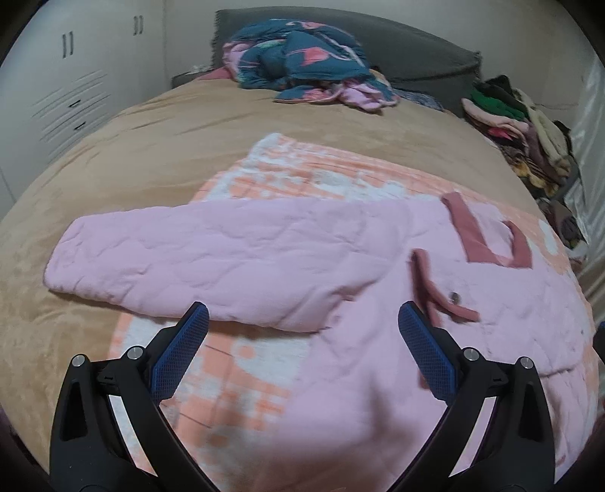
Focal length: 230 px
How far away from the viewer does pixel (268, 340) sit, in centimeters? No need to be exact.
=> 21 cm
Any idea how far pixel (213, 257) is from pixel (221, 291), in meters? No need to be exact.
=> 0.04 m
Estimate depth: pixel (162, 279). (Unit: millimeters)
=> 200 mm
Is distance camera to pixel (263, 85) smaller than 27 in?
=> no
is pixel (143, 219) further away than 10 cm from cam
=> yes
